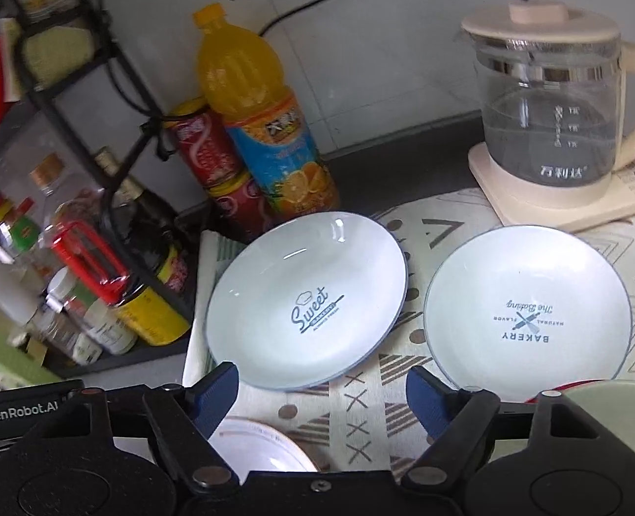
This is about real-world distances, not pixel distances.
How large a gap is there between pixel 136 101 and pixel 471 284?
0.41 meters

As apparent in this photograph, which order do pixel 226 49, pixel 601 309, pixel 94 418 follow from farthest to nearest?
1. pixel 226 49
2. pixel 601 309
3. pixel 94 418

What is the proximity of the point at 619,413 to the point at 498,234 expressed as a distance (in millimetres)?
197

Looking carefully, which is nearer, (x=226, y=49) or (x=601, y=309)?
(x=601, y=309)

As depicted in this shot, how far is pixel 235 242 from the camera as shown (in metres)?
0.42

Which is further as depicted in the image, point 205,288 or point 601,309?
point 205,288

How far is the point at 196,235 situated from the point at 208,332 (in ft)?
0.45

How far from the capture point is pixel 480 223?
0.35 meters

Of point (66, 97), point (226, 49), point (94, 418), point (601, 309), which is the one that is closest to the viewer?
point (94, 418)

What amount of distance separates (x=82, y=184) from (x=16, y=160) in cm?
24.6

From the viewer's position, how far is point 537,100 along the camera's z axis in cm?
23.4

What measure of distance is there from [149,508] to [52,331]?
46.5 centimetres

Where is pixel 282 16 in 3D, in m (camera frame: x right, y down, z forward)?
(-0.037, -0.250, 0.318)

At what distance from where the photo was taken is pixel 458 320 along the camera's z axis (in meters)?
0.28

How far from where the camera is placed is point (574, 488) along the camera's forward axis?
42mm

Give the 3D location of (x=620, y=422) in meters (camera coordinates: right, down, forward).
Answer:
(0.159, 0.082, 0.127)

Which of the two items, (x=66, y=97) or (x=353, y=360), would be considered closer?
(x=353, y=360)

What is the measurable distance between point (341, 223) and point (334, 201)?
58 millimetres

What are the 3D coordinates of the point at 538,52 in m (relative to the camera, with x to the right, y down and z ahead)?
(0.164, -0.157, 0.206)

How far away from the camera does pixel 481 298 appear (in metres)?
0.29

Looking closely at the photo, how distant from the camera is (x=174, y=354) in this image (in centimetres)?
39.0

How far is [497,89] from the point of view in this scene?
10.41 inches

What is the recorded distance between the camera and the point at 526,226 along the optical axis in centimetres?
28.7
